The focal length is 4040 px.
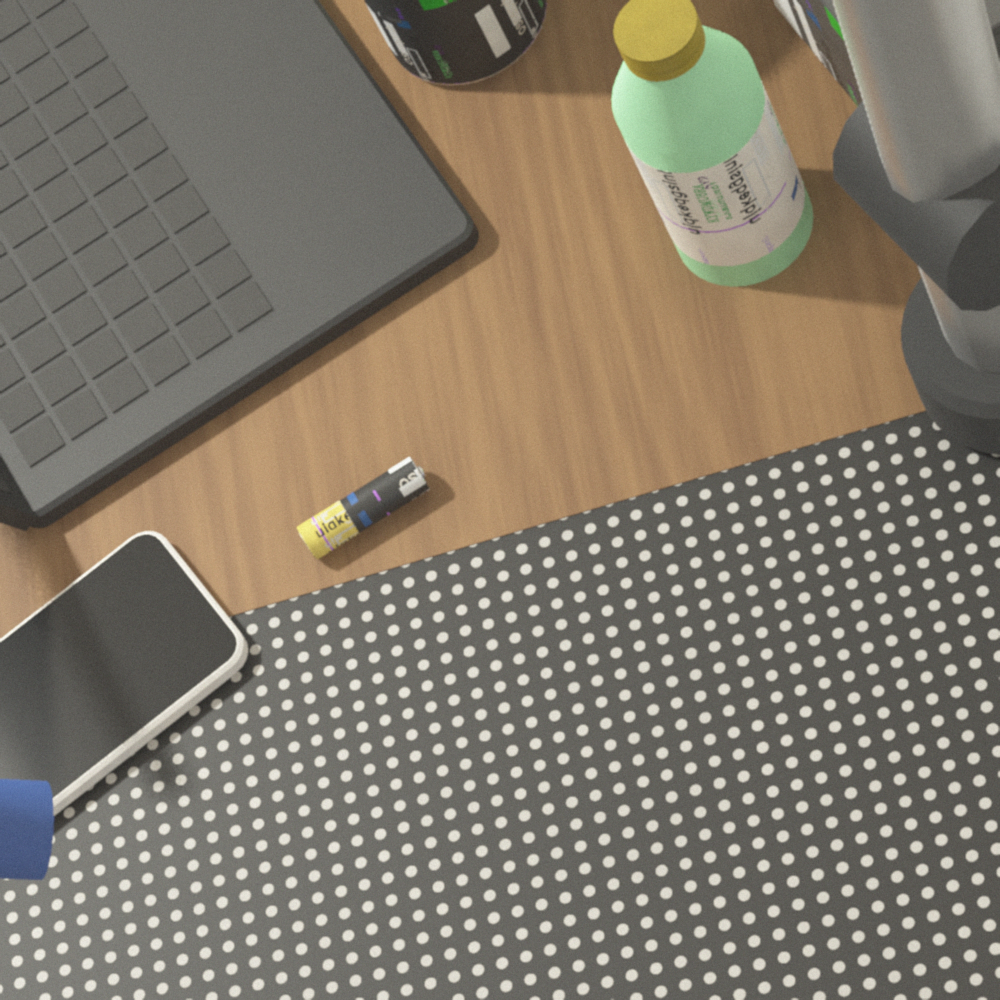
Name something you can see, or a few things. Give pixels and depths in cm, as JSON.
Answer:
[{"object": "battery", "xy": [363, 508], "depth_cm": 149.7}]

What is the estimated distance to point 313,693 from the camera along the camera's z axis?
1.482 meters

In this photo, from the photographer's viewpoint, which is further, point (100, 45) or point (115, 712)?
point (100, 45)

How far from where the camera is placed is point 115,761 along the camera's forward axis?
1.486 metres

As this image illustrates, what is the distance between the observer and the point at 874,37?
1252 millimetres

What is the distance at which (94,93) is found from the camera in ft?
5.337

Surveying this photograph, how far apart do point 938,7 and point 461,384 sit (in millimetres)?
340

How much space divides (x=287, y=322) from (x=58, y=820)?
0.212 meters

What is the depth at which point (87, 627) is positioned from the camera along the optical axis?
4.964ft

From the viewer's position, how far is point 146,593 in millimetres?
1513

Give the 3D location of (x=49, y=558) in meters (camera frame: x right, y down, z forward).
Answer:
(-0.172, 0.022, 1.543)

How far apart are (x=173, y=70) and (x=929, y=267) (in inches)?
15.97

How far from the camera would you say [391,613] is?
1488 millimetres

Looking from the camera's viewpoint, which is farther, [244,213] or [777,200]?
[244,213]

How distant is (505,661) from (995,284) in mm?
239

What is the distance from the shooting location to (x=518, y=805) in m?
1.436

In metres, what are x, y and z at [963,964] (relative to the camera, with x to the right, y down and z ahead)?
(0.156, 0.156, 1.360)
